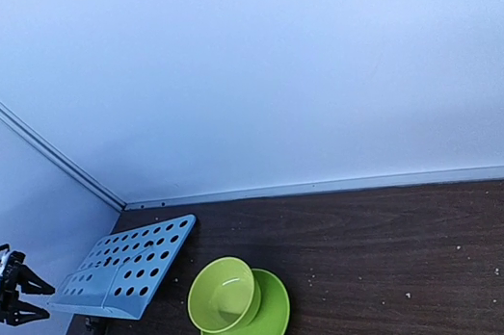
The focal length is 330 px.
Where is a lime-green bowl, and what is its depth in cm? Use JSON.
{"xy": [225, 292], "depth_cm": 48.8}
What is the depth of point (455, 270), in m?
0.330
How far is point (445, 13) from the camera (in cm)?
24.0
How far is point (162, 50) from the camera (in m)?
0.407
